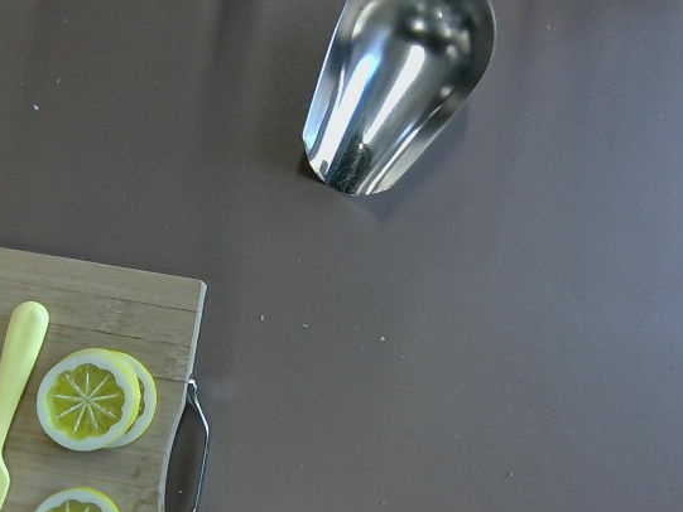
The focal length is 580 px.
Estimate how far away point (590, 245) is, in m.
0.394
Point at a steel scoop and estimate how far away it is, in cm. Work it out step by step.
Position in the image: (394, 90)
Edge pixels: (323, 66), (457, 109)
Apparent size = √((457 - 323)² + (109 - 66)²) = 141 px
Real size ≈ 8.9 cm
Distance from the camera = focal length × real size / apparent size = 580 × 8.9 / 141 = 36.6 cm
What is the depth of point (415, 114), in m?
0.370
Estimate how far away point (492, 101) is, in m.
0.398
